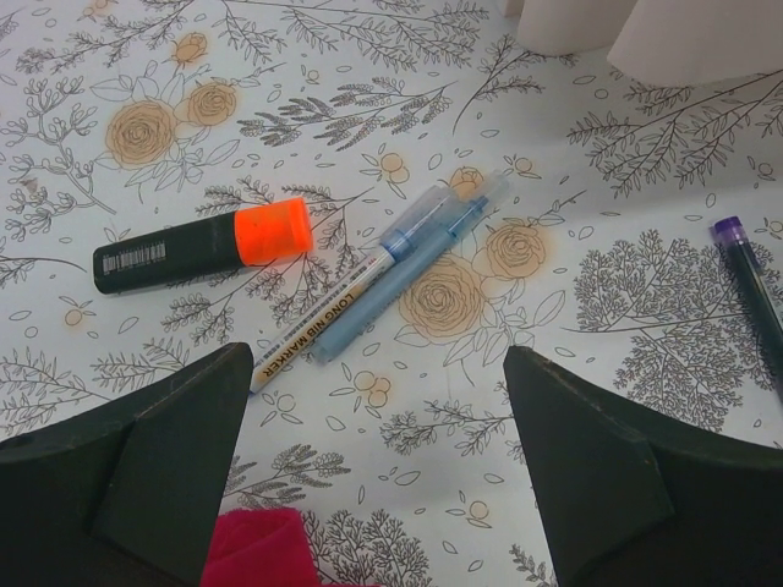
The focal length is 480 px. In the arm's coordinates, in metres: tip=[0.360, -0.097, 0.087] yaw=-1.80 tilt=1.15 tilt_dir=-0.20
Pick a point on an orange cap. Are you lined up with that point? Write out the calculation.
Orange cap: pixel (270, 231)
Where the gripper would land if lowered straight down: (388, 378)
Offset right in the image: about -0.053 m
Offset up in the image: about 0.065 m
Image right, in the arm's axes = (cos(yaw), sin(yaw)) = (cos(-1.80), sin(-1.80)) = (-0.227, -0.974)
Image up, in the arm's axes = (-sin(yaw), cos(yaw)) = (0.974, -0.227)
Move = offset right * image right + offset up * image up = -0.053 * (-0.227, -0.974) + 0.065 * (0.974, -0.227) = (0.075, 0.037) m
New position = tip + move = (0.360, -0.097) + (0.075, 0.037) = (0.435, -0.060) m
Distance to move = sqrt(0.075^2 + 0.037^2) = 0.084 m
Lined up (within 0.02 m)? 0.084 >= 0.02, so no
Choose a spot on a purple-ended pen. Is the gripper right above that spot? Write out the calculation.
Purple-ended pen: pixel (756, 294)
Where the gripper would land if lowered straight down: (388, 378)
Offset right in the image: about 0.156 m
Offset up in the image: about 0.033 m
Image right, in the arm's axes = (cos(yaw), sin(yaw)) = (cos(-1.80), sin(-1.80)) = (-0.227, -0.974)
Image up, in the arm's axes = (-sin(yaw), cos(yaw)) = (0.974, -0.227)
Move = offset right * image right + offset up * image up = 0.156 * (-0.227, -0.974) + 0.033 * (0.974, -0.227) = (-0.003, -0.159) m
New position = tip + move = (0.360, -0.097) + (-0.003, -0.159) = (0.357, -0.256) m
Distance to move = sqrt((-0.003)^2 + (-0.159)^2) = 0.159 m
Lined up (within 0.02 m)? 0.159 >= 0.02, so no
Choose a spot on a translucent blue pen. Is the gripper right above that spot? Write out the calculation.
Translucent blue pen: pixel (458, 217)
Where the gripper would land if lowered straight down: (388, 378)
Offset right in the image: about 0.032 m
Offset up in the image: about 0.072 m
Image right, in the arm's axes = (cos(yaw), sin(yaw)) = (cos(-1.80), sin(-1.80)) = (-0.227, -0.974)
Image up, in the arm's axes = (-sin(yaw), cos(yaw)) = (0.974, -0.227)
Move = offset right * image right + offset up * image up = 0.032 * (-0.227, -0.974) + 0.072 * (0.974, -0.227) = (0.063, -0.048) m
New position = tip + move = (0.360, -0.097) + (0.063, -0.048) = (0.423, -0.145) m
Distance to move = sqrt(0.063^2 + (-0.048)^2) = 0.079 m
Lined up (within 0.02 m)? 0.079 >= 0.02, so no
